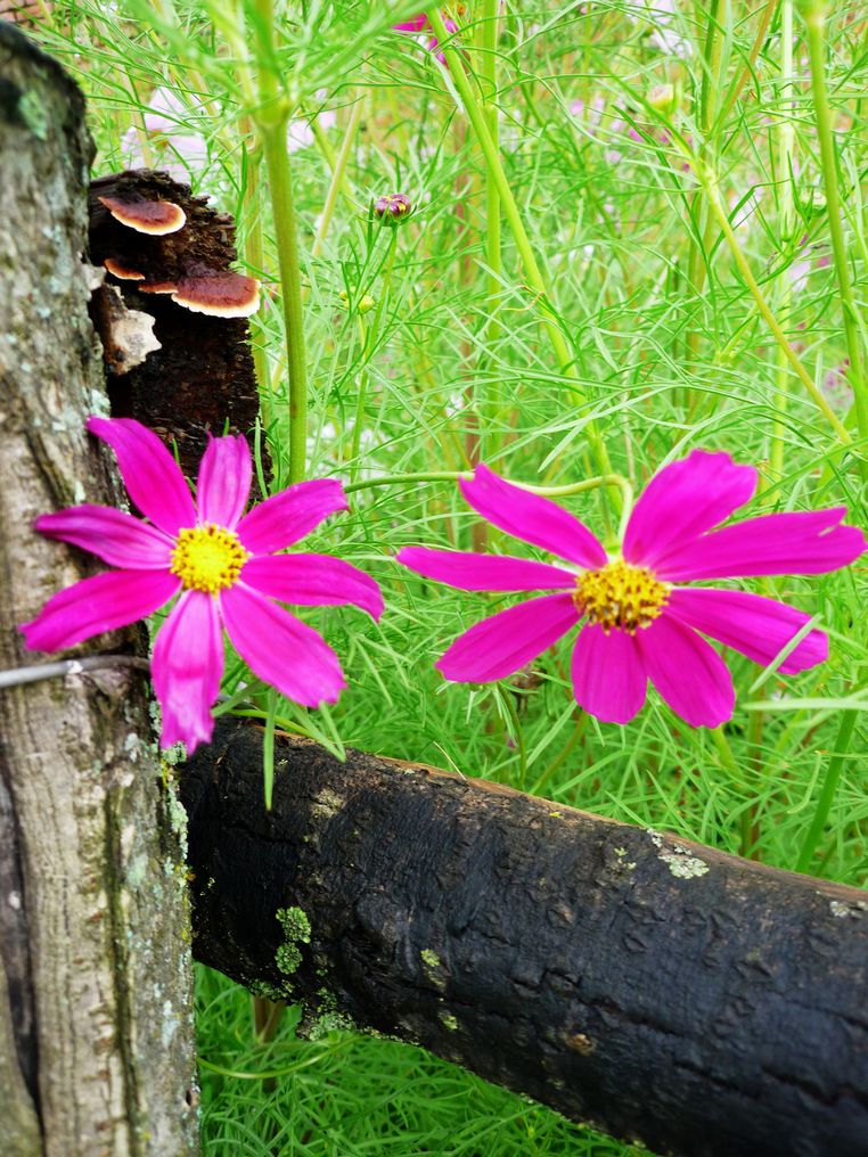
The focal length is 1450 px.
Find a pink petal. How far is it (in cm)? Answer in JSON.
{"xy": [485, 569], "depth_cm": 32.6}
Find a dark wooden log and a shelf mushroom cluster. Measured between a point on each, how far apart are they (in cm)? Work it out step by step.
Dark wooden log: at (185, 338), depth ~ 35.4 cm
Shelf mushroom cluster: at (190, 273), depth ~ 34.7 cm
Difference across the image ~ 1.4 cm
Depth difference = 35.4 - 34.7 = 0.7 cm
Distance = sqrt(difference across the image**2 + depth difference**2) = sqrt(1.4**2 + 0.7**2) = 1.6 cm
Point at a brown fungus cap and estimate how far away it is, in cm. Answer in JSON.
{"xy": [146, 214], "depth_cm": 32.8}
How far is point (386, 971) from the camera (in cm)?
34.0
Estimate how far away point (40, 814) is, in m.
0.304
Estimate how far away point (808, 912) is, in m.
0.310
